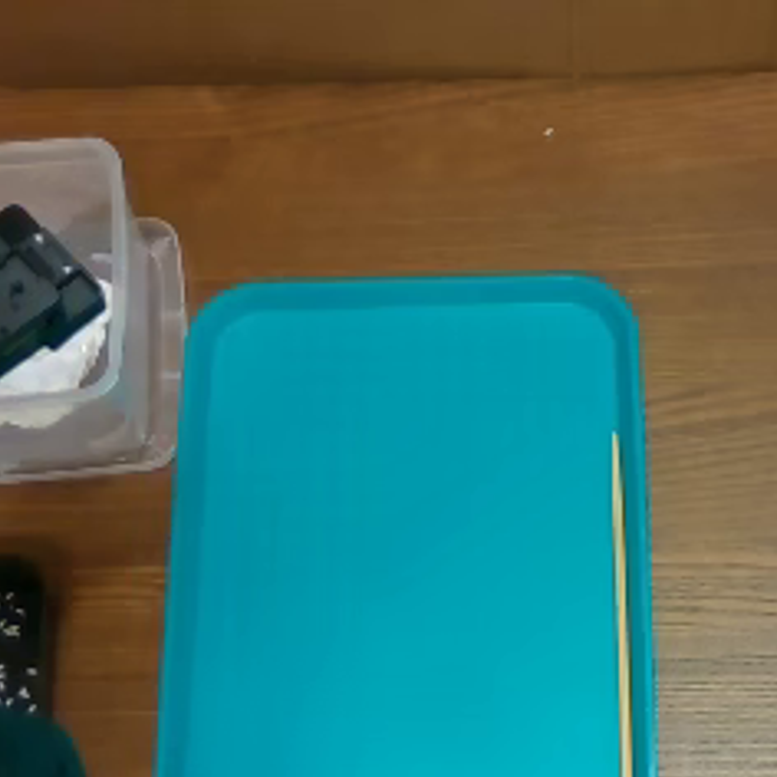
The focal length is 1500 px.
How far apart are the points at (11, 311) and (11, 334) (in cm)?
1.1
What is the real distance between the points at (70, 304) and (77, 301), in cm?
0.3
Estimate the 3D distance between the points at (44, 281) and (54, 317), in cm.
1.6
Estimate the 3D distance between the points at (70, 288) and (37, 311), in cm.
3.2
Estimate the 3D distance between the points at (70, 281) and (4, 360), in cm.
5.2
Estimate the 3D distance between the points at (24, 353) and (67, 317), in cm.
2.6
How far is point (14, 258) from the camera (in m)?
0.68
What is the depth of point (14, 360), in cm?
68.9
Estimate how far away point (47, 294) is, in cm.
68.0
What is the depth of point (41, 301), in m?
0.68
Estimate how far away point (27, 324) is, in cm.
67.5
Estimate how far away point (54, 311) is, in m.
0.68
